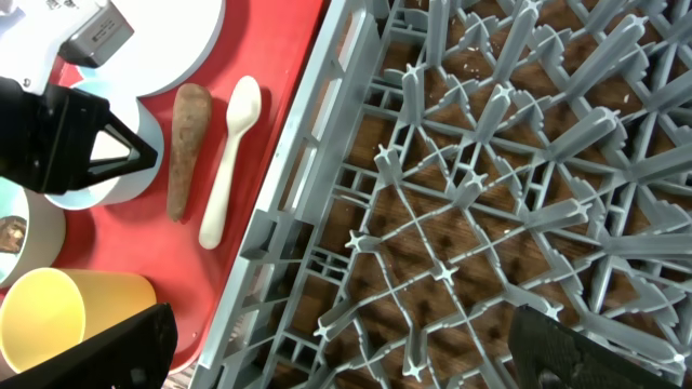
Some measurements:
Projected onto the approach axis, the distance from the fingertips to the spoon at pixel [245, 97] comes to 25.5 centimetres.
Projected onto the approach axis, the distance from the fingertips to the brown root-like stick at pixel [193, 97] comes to 24.7 centimetres.
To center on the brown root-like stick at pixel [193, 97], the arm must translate left.
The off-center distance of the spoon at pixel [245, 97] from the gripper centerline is 9.0 centimetres to the left.
